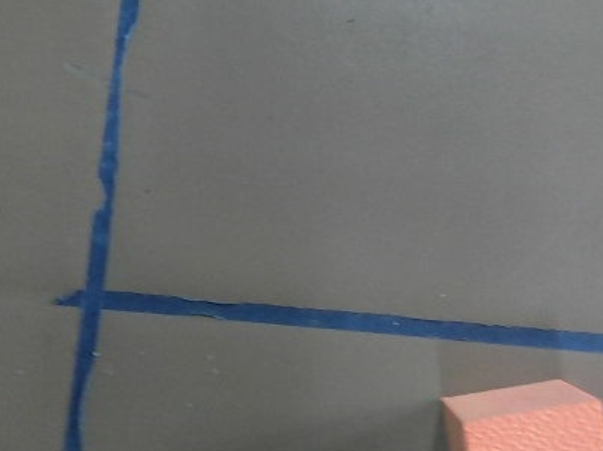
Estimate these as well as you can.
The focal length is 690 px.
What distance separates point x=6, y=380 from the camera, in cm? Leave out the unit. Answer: 35.7
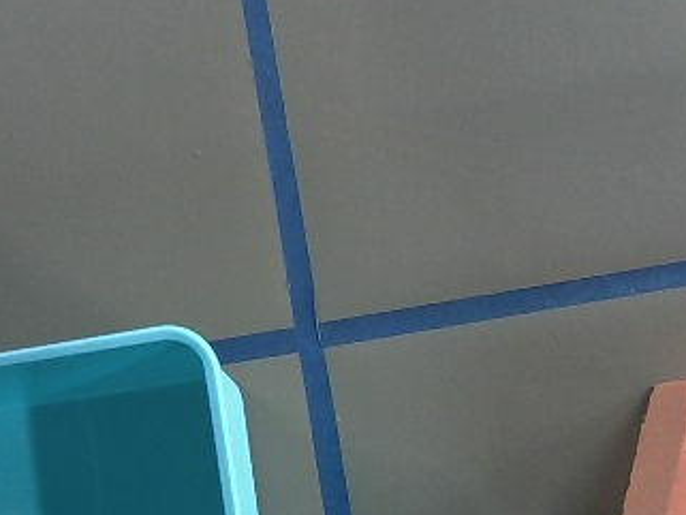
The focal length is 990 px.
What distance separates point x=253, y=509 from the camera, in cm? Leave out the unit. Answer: 35.4
